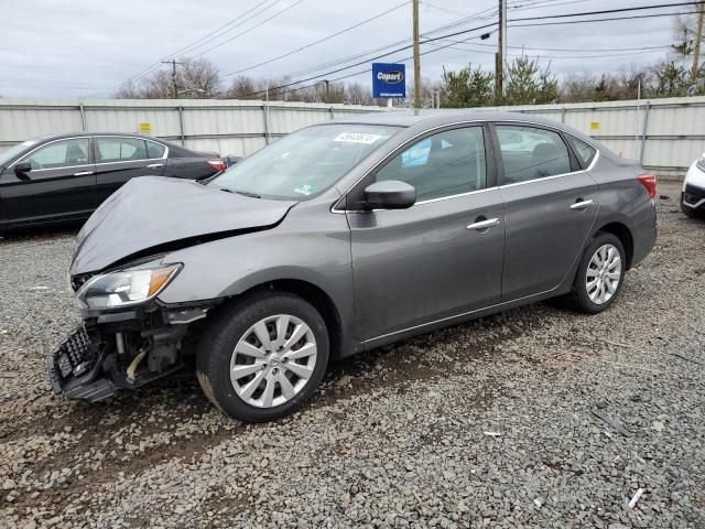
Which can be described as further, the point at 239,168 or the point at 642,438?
the point at 239,168

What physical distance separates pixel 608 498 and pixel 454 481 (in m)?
0.66

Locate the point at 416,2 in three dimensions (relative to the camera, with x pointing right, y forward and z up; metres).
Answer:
(2.55, 21.44, 10.36)

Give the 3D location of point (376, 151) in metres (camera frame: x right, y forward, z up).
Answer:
(0.14, 3.26, 0.68)

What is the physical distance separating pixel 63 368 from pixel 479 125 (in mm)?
2974

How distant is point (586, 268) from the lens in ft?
14.1

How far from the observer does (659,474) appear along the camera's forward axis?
8.25 ft

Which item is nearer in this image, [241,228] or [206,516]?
[206,516]

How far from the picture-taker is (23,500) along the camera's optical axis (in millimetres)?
2320

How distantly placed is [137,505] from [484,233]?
2.50m

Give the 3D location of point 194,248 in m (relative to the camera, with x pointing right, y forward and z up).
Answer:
(-0.78, 2.66, 0.08)

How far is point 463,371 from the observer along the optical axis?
353cm

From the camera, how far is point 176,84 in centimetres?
5825

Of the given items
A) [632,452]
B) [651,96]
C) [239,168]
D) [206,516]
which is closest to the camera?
[206,516]

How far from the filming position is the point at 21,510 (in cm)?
226

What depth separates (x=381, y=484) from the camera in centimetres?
244

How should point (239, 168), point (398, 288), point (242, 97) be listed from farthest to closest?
point (242, 97), point (239, 168), point (398, 288)

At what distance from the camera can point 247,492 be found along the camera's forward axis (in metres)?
2.39

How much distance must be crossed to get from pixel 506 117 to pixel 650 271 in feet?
10.1

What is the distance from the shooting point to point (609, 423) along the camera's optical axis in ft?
9.61

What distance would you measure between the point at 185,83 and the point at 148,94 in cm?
440

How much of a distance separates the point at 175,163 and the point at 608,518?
7951 mm

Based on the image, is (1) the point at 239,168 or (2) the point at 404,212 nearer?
(2) the point at 404,212
